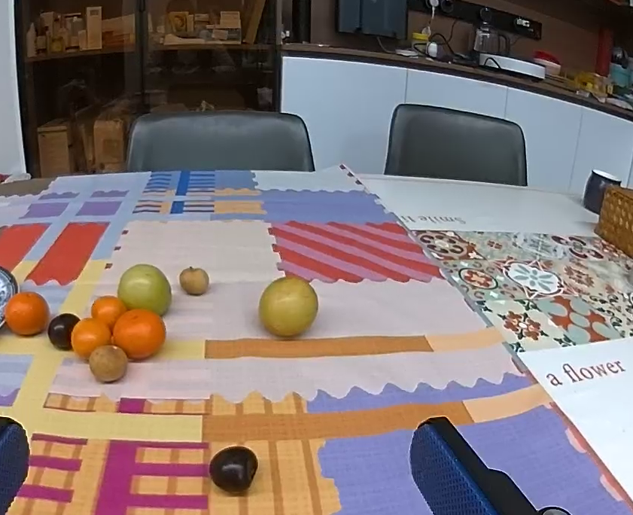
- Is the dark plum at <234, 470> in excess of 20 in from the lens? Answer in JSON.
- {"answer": false}
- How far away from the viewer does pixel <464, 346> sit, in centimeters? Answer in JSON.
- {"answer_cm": 40.1}
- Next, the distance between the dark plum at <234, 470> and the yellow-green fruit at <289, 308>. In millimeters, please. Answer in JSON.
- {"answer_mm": 157}
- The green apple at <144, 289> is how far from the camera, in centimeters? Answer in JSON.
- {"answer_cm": 36.9}
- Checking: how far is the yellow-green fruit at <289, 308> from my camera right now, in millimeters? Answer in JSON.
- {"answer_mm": 368}
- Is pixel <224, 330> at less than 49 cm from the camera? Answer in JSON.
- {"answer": true}
